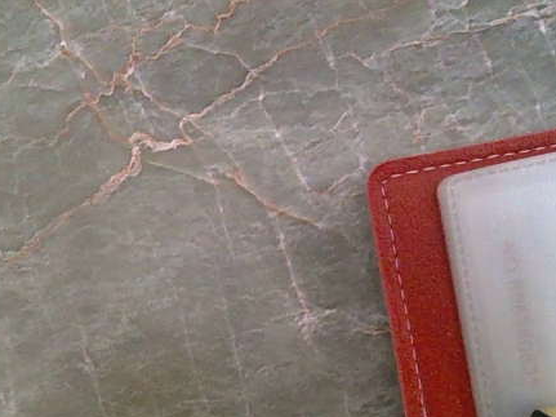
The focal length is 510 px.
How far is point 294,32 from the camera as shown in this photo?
0.366 feet

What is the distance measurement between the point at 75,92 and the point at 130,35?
1.8 centimetres

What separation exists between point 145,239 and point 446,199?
64mm

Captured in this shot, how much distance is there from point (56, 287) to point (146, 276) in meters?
0.022

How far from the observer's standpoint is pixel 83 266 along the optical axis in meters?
0.114

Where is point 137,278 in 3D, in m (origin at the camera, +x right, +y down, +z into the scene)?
(-0.031, 0.016, 0.112)

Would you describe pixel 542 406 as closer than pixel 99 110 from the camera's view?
Yes

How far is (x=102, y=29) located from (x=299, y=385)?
3.57 inches

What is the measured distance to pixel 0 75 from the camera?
120 mm

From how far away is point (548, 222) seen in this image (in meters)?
0.091

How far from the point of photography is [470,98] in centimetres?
10.5

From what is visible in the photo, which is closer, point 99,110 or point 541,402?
point 541,402

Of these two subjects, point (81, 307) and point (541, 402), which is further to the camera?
point (81, 307)

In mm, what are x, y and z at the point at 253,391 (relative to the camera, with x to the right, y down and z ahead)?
(-5, 39, 106)

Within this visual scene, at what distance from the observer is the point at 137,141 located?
11.4 centimetres

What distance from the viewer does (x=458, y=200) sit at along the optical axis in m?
0.095

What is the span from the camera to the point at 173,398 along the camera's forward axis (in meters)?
0.108

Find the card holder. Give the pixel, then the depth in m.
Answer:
(412,325), 0.098 m
